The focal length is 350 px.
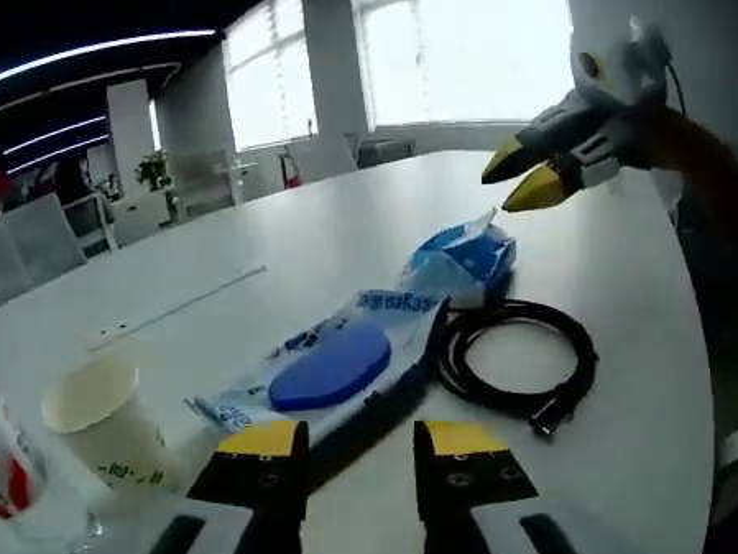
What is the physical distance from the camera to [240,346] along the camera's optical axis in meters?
0.330

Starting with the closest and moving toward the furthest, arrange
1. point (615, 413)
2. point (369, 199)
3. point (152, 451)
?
point (152, 451)
point (615, 413)
point (369, 199)

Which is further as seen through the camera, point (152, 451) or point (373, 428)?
point (373, 428)

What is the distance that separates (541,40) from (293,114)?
8.740ft

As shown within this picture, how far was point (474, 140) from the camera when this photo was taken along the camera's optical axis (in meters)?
2.267

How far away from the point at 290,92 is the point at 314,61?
0.557m

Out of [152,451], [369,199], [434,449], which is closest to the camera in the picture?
[434,449]

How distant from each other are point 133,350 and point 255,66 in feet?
14.174

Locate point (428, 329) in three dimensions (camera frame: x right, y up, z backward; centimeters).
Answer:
(4.7, -4.3, -27.5)

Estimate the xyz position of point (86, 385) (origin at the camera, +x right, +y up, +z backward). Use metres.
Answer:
(-0.181, -0.073, -0.160)

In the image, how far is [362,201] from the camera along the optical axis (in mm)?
853

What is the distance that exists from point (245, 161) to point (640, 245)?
4.493 meters

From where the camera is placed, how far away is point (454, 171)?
111.6 centimetres

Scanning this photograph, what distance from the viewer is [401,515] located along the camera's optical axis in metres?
0.159

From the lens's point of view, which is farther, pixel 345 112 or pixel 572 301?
pixel 345 112

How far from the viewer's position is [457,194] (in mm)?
793

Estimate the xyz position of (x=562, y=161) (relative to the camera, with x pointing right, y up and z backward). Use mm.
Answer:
(145, 84, -219)

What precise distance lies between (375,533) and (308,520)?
0.039m

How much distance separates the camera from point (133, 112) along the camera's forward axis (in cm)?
422.6

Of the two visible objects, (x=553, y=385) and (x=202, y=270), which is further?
(x=202, y=270)

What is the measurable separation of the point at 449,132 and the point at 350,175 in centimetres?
143.7

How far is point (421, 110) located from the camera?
249.9cm

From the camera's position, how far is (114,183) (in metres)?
4.339
